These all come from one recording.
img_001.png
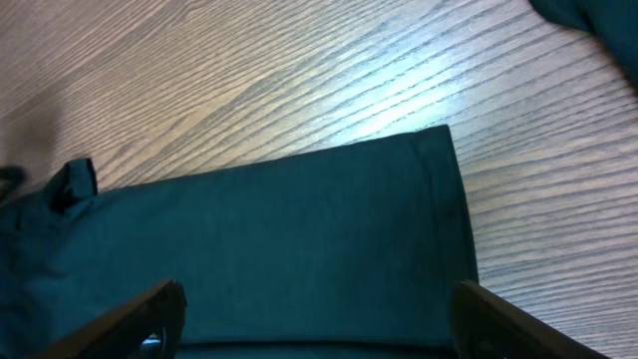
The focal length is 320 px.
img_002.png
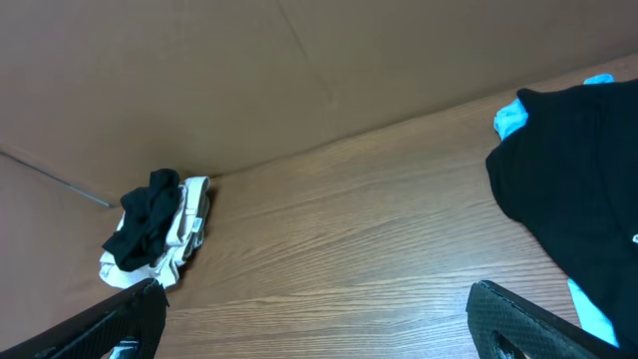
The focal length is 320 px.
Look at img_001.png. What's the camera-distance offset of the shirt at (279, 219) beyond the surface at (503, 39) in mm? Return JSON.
{"result_mm": 61}
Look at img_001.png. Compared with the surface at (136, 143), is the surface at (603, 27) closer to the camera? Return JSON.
{"result": true}
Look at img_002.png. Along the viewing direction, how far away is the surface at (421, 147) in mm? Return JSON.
{"result_mm": 726}
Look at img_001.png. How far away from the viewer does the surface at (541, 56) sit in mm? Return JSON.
{"result_mm": 204}
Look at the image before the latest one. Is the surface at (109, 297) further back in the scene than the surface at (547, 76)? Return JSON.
{"result": true}
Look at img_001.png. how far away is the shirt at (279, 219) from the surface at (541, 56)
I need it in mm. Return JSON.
{"result_mm": 218}
